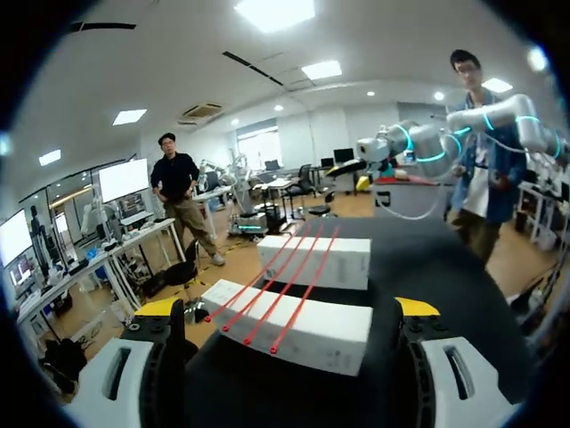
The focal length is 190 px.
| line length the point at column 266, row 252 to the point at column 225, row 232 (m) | 3.06 |
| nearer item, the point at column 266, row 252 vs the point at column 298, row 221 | point at column 266, row 252 |
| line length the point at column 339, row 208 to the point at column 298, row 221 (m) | 0.93 |
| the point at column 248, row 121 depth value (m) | 5.12 |
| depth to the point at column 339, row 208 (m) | 3.71 |
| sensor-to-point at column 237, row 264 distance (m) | 2.19 |
